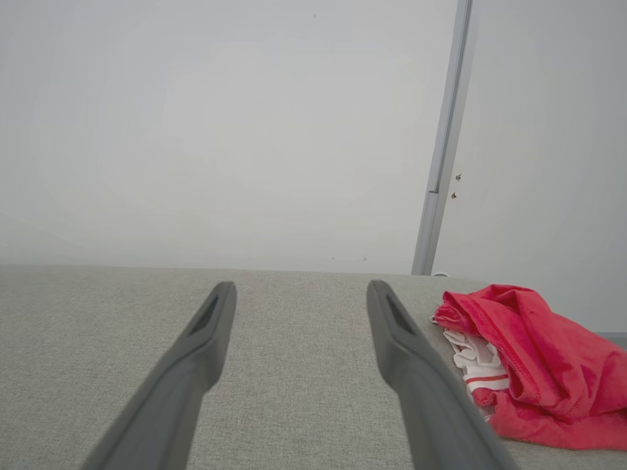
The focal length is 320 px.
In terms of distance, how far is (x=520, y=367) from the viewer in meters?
0.269

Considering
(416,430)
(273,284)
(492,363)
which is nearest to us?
(416,430)

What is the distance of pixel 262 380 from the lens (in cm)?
27.6

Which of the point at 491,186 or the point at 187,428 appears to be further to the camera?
the point at 491,186

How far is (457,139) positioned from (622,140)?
0.342 meters

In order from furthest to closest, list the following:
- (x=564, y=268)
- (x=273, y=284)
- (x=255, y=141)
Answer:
(x=564, y=268)
(x=255, y=141)
(x=273, y=284)

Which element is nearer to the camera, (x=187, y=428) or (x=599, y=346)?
(x=187, y=428)

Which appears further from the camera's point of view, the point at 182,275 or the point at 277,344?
the point at 182,275

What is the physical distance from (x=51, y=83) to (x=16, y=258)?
0.372 meters

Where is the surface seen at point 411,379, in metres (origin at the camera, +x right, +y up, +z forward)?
(0.021, -0.032, 0.073)

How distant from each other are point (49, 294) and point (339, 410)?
0.380m

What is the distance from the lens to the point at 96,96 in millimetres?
520

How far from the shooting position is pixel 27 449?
0.206 metres

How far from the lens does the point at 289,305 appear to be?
38.9 cm

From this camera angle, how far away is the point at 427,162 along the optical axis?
2.028ft

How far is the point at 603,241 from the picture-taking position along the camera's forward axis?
72.7 centimetres

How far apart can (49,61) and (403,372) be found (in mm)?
698

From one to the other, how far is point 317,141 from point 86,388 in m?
0.487

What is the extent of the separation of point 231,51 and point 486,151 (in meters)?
0.504

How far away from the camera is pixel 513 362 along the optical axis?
0.274 meters

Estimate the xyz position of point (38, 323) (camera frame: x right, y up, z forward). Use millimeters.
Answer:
(-300, -97, 326)

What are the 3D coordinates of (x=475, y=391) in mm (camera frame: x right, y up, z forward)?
(133, -129, 271)

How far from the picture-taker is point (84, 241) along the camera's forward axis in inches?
24.39
